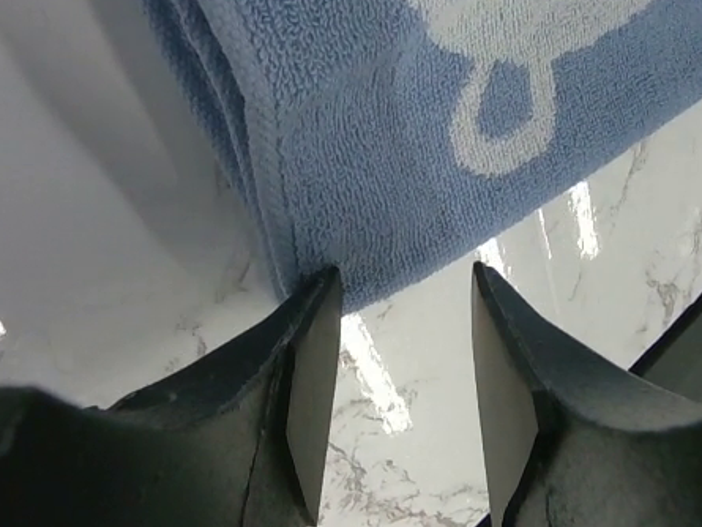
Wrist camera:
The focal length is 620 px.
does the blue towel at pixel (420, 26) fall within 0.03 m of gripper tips Nope.
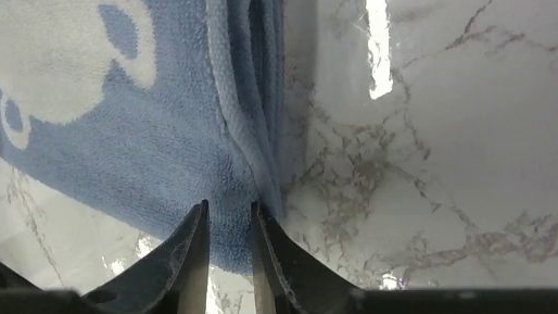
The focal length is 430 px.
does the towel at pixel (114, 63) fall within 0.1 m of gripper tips Yep.
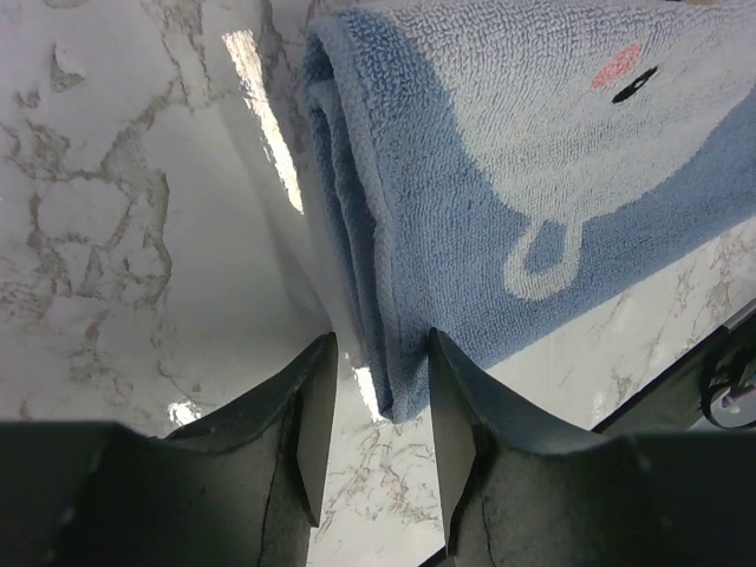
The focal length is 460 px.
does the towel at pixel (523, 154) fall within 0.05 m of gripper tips Nope.
